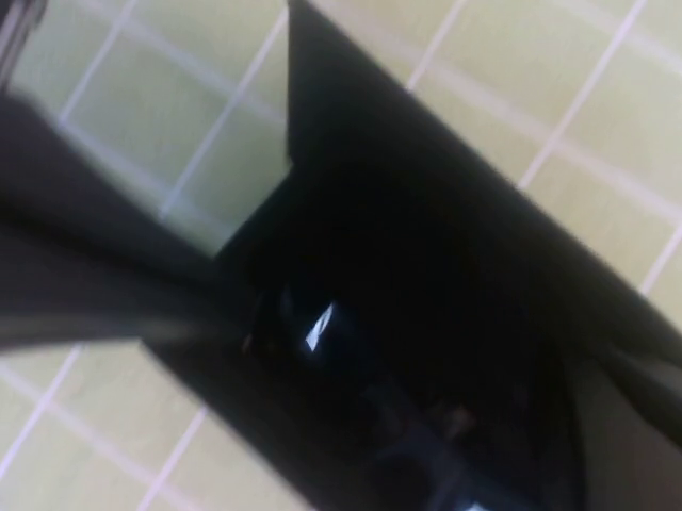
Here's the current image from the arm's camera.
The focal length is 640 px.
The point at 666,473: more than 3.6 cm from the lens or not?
Yep

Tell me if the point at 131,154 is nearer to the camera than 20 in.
Yep

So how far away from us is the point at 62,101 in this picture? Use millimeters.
237

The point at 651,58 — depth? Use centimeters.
21.7

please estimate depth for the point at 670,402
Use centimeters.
9.1

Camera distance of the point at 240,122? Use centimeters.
23.0

